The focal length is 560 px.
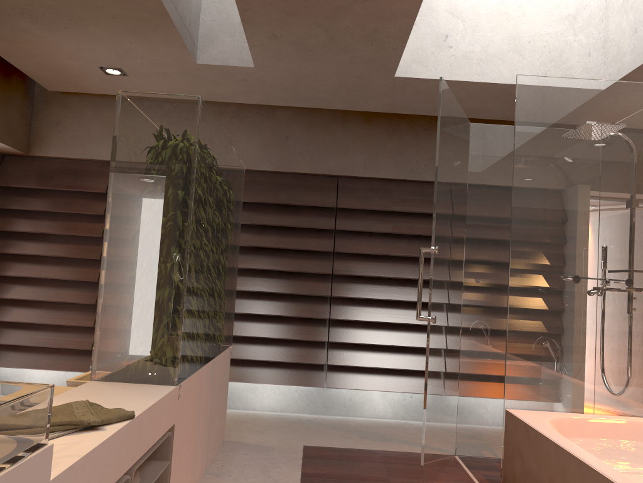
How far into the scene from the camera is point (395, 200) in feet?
15.7

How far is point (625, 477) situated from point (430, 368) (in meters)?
1.20

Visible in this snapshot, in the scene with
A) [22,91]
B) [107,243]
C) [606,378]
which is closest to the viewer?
[107,243]

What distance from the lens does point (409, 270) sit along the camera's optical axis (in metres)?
4.74

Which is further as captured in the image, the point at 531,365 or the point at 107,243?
the point at 531,365

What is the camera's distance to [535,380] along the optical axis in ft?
9.10

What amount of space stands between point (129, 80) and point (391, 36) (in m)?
2.14

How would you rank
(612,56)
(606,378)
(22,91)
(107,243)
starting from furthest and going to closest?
(22,91) > (612,56) > (606,378) > (107,243)

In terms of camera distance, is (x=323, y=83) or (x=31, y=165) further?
(x=31, y=165)

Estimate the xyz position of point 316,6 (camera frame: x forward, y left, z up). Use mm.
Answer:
(2923, 28, 1231)

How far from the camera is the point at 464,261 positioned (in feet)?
12.1

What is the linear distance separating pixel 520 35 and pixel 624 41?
0.65 metres

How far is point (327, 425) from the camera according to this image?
4.18 meters

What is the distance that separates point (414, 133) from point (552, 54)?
4.39 ft

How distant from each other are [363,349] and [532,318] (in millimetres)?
2121

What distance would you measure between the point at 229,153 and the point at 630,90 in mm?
2151

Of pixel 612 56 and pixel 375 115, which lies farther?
pixel 375 115

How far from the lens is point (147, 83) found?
169 inches

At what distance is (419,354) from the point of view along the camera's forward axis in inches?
186

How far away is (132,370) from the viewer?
2.25m

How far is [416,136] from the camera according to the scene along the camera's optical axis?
4.87 m

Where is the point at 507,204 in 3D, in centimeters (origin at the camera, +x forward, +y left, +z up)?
(373, -125, 25)

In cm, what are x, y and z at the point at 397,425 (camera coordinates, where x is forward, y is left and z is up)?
(431, -59, -142)
